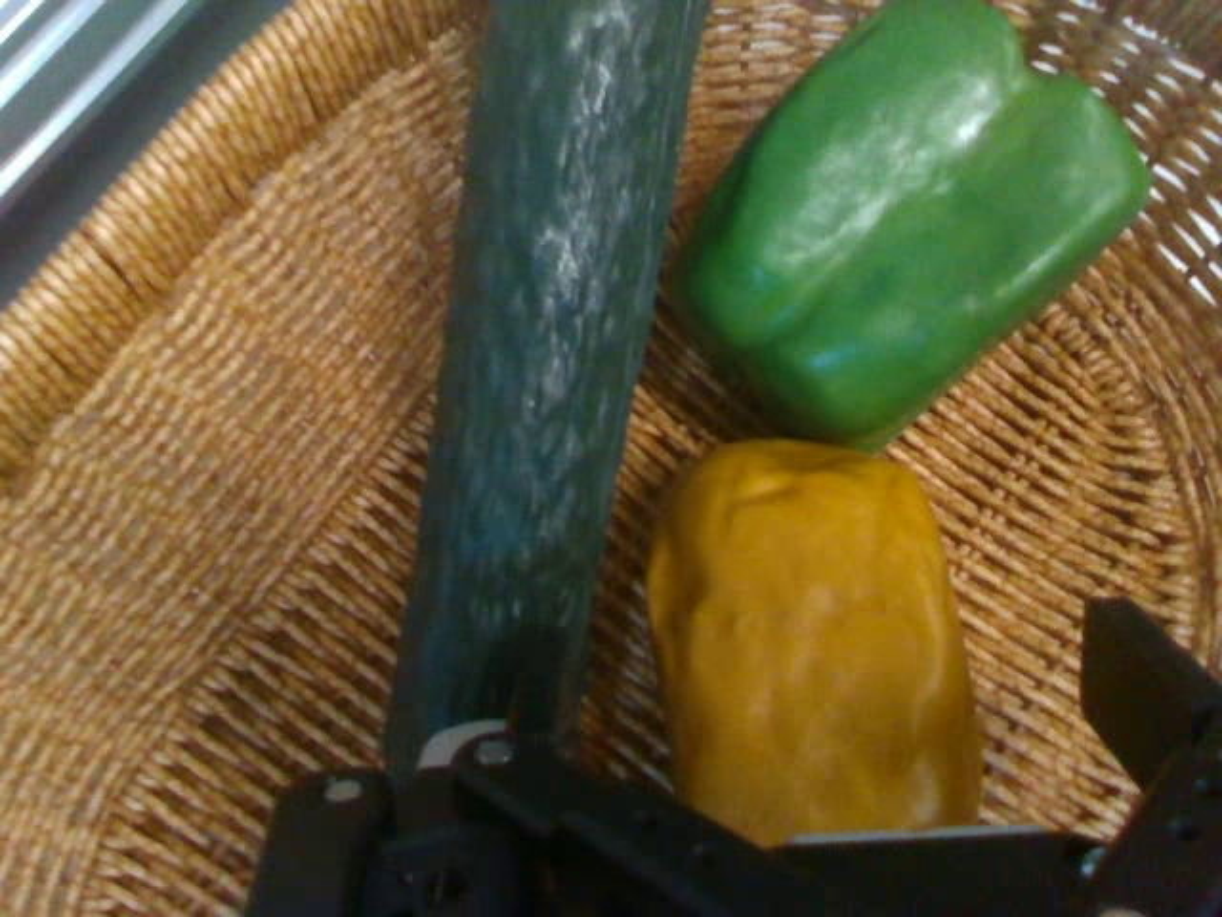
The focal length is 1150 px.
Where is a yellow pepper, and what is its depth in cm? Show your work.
Position in the image: (810, 633)
Edges: (657, 665), (956, 617)
Apparent size = sqrt((956 - 657)^2 + (665 - 617)^2) = 303 px
Real size ≈ 5.1 cm
Depth = focal length * real size / apparent size = 1150 * 5.1 / 303 = 19.4 cm
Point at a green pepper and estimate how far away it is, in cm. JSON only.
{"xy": [896, 211], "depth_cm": 20.8}
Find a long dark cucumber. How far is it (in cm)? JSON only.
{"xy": [545, 362], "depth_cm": 18.8}
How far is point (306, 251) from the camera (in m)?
0.241
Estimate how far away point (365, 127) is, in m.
0.238
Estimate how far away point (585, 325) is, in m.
0.190
